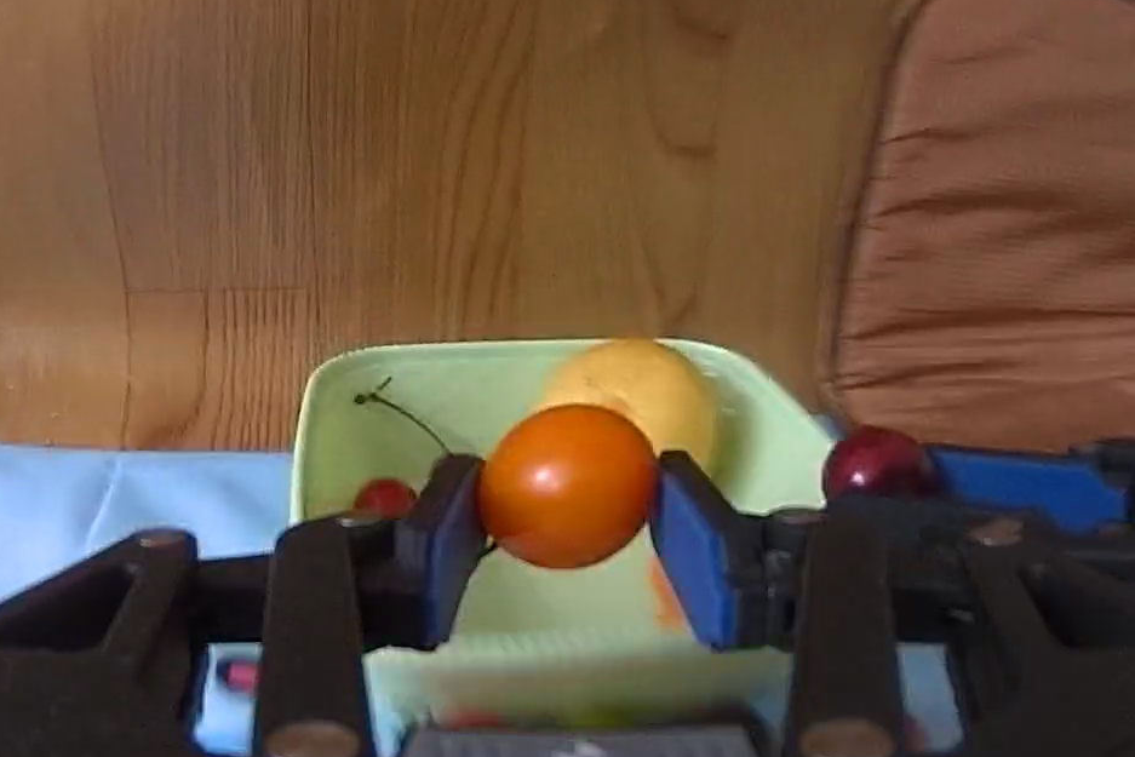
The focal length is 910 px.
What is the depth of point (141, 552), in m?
0.087
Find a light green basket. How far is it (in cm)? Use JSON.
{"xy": [511, 649], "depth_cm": 19.6}
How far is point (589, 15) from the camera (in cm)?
34.9
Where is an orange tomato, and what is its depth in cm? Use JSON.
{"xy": [566, 491], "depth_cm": 13.7}
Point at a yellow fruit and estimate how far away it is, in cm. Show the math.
Location: (647, 382)
Opposite edges: (564, 362), (717, 421)
Span in pixels = √((717 − 564)² + (421 − 362)²) = 164 px
Real span ≈ 6.0 cm
Distance = focal length × real span / span in pixels = 910 × 6.0 / 164 = 33.3 cm
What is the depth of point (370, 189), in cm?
36.5
